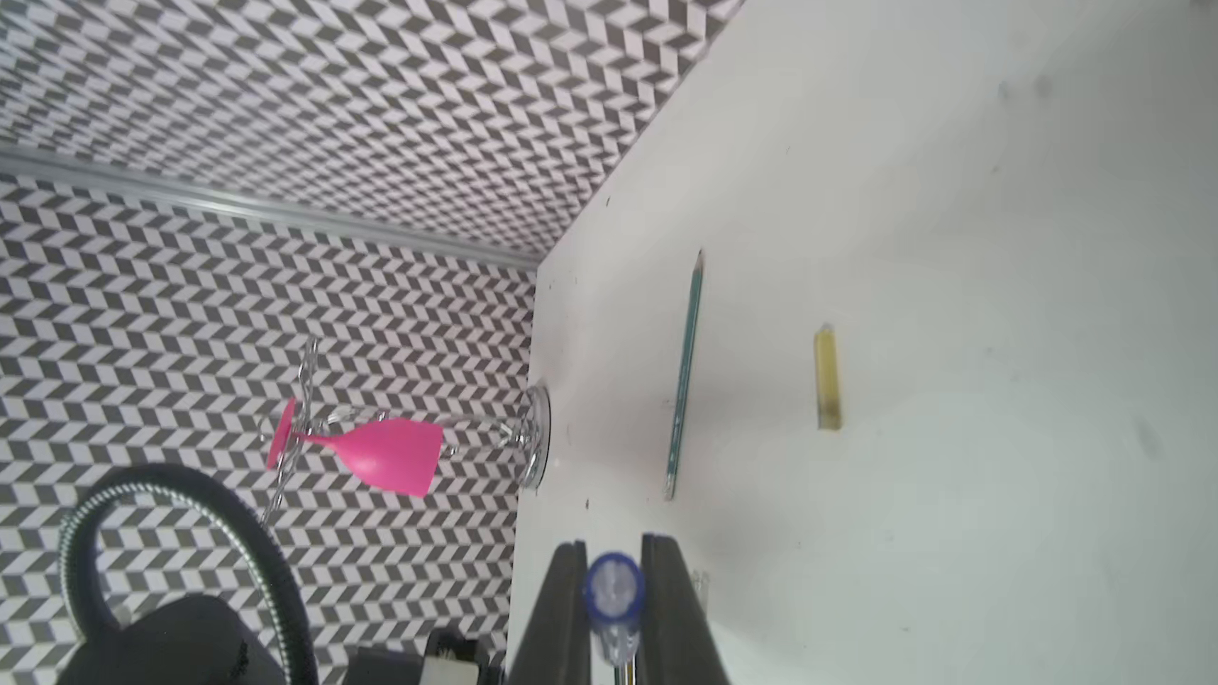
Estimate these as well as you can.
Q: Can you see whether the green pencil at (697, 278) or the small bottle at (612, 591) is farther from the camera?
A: That would be the green pencil.
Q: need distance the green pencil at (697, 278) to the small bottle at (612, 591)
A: Roughly 0.301 m in a straight line.
